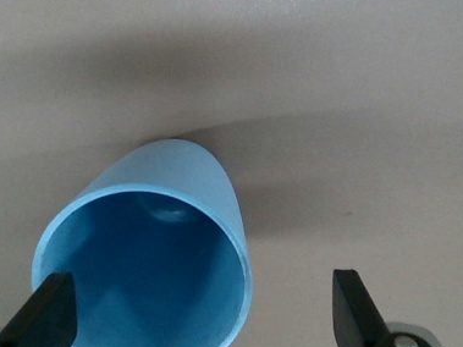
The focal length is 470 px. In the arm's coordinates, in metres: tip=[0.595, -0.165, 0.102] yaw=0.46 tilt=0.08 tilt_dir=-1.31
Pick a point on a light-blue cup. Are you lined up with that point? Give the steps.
Light-blue cup: at (149, 242)
Going straight down, the gripper lands at: (217, 179)
Offset right in the image ~ -0.037 m
Offset up in the image ~ -0.029 m
Image right, in the arm's axes = (cos(yaw), sin(yaw)) = (cos(0.46), sin(0.46)) = (0.896, 0.444)
Image up, in the arm's axes = (-sin(yaw), cos(yaw)) = (-0.444, 0.896)
Move = offset right * image right + offset up * image up = -0.037 * (0.896, 0.444) + (-0.029) * (-0.444, 0.896) = (-0.020, -0.042) m
Target = tip + move = (0.595, -0.165) + (-0.020, -0.042) = (0.575, -0.207) m
Length of the move = sqrt((-0.020)**2 + (-0.042)**2) = 0.047 m
Lined up (within 0.02 m)? 0.047 >= 0.02, so no
